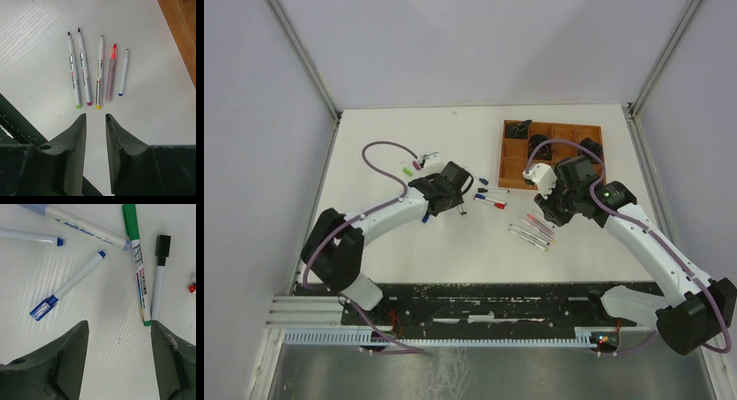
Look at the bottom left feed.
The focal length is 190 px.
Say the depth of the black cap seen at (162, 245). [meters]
0.202 m
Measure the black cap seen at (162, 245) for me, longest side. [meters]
0.032 m
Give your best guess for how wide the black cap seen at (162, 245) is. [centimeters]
1.5 cm
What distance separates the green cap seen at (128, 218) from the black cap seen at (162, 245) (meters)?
0.046 m
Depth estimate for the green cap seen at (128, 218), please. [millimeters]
194 mm
